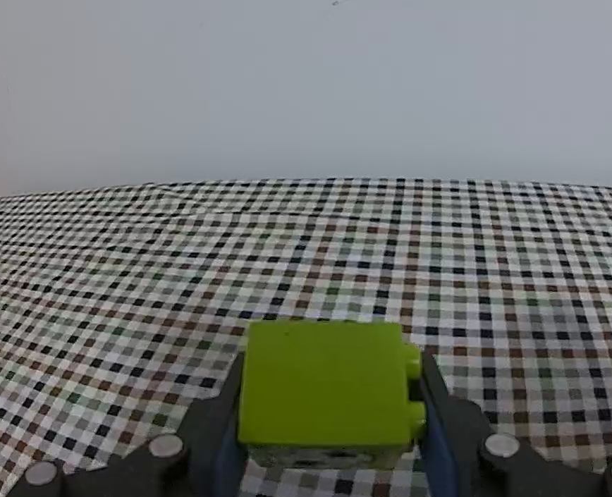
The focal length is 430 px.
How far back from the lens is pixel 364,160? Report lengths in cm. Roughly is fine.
The depth is 32 cm.
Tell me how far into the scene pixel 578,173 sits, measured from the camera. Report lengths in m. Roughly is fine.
Estimated at 0.29 m.
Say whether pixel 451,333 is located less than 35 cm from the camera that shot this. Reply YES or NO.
YES
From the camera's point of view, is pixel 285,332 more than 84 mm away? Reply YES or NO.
YES
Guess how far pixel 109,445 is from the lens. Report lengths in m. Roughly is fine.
The camera is 0.17 m from pixel 109,445.
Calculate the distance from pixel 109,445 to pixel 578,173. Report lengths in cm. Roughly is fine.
I get 36 cm.
